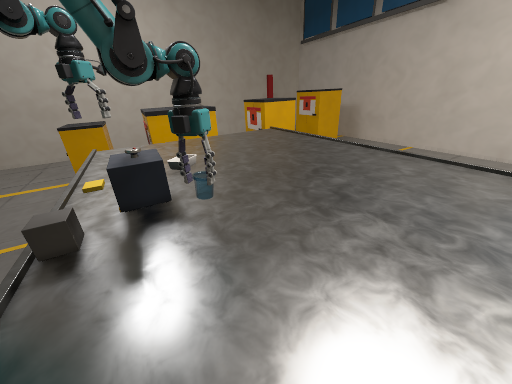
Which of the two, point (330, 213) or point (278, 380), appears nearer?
point (278, 380)

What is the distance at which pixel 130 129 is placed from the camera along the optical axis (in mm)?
5170

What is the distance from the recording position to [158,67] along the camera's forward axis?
42.1 centimetres

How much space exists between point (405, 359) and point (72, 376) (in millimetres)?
389

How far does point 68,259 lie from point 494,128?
506.5 cm

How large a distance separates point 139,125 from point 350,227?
582.1 cm

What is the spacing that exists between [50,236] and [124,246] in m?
0.134

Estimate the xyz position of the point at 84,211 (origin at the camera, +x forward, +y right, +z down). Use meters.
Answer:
(0.644, -0.500, 0.057)

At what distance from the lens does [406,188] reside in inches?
26.79

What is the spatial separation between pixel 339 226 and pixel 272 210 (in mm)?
173

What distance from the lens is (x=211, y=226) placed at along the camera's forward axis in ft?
1.764

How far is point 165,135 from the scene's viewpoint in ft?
6.599

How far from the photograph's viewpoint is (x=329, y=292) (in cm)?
34.7

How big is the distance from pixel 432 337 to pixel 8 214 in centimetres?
386.0

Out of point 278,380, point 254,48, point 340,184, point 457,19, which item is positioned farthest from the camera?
point 254,48

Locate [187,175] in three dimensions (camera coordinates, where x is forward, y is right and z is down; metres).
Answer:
(0.568, -0.176, -0.042)

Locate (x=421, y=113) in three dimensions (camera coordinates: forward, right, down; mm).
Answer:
(4149, 3107, -1474)

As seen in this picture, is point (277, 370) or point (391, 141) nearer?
point (277, 370)

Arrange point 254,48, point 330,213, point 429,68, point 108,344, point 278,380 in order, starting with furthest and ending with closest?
point 254,48 > point 429,68 > point 330,213 > point 108,344 > point 278,380

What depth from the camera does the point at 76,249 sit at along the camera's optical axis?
0.472 meters

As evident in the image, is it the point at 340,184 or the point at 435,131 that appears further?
the point at 435,131

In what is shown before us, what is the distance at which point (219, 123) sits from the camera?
20.061 ft

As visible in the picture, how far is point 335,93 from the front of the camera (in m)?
4.753
